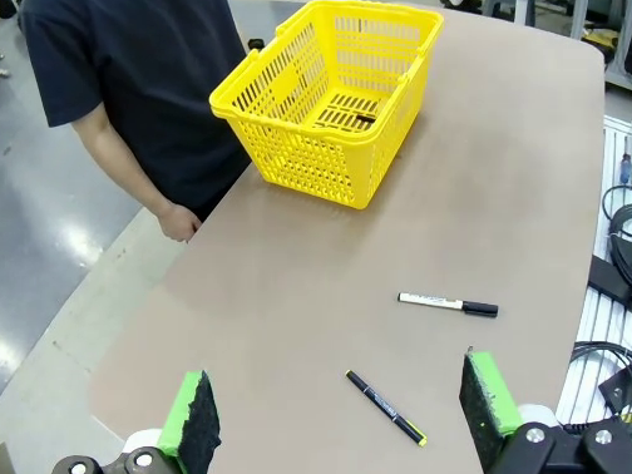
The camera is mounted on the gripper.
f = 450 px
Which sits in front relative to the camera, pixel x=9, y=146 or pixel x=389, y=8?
pixel x=389, y=8

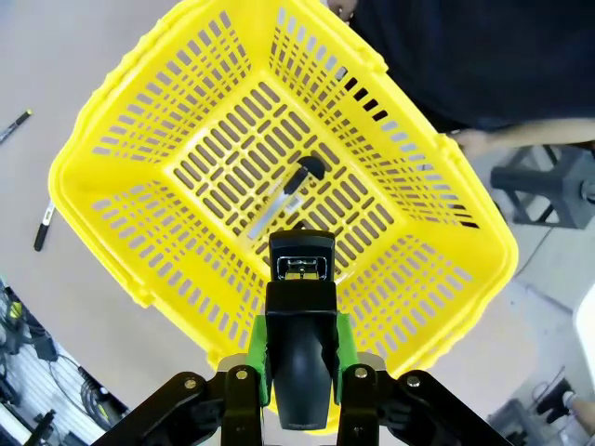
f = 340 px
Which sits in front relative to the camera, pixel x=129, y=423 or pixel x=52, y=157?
pixel x=129, y=423

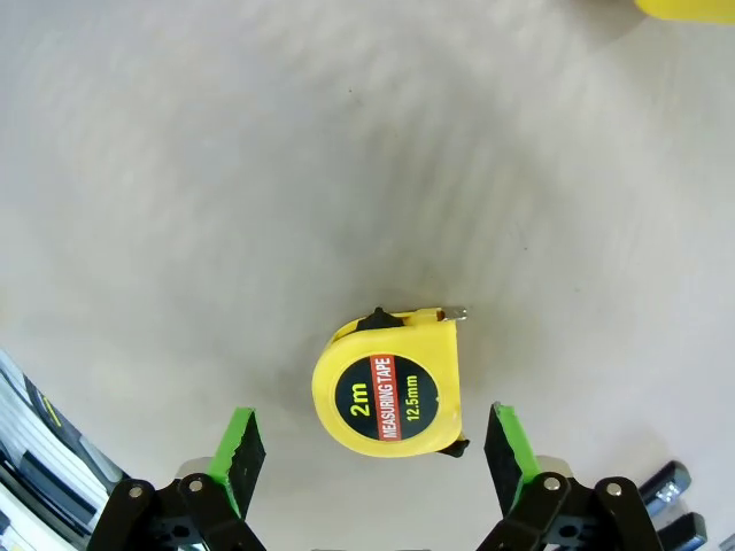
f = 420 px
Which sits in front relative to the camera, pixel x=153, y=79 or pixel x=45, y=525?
pixel x=153, y=79

